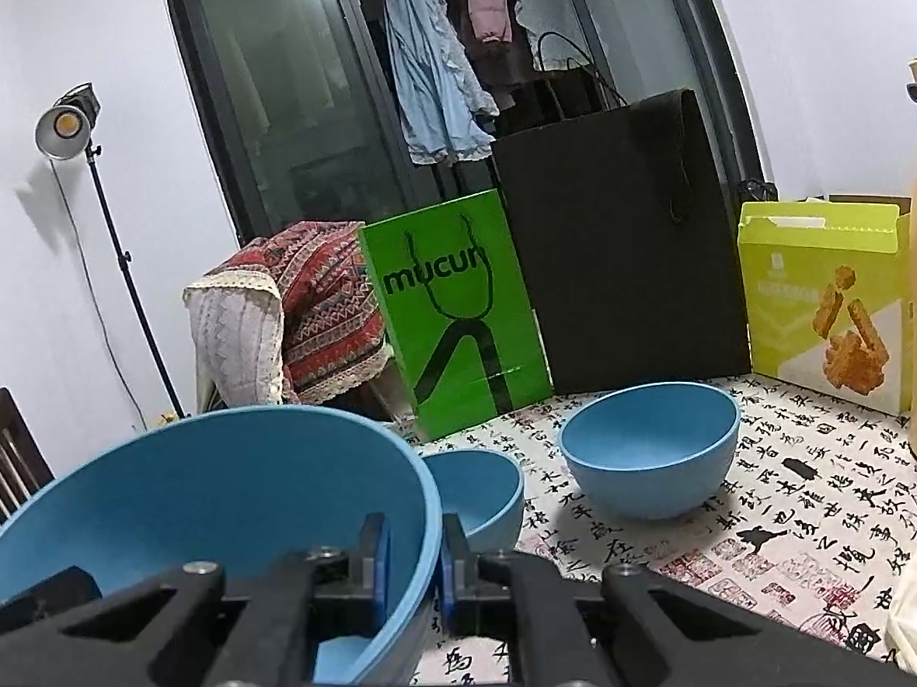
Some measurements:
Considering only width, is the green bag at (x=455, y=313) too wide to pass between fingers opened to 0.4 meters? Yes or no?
No.
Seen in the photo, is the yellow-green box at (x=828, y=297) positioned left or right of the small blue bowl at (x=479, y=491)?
Right.
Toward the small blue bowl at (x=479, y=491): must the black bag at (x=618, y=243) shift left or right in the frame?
Left.
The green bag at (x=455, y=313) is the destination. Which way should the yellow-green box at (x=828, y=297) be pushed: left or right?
Left.
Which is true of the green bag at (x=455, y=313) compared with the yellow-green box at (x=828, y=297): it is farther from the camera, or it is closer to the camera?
Farther.
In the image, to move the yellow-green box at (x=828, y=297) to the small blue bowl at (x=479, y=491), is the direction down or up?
Down.
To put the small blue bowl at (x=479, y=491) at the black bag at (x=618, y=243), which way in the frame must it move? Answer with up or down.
Up.
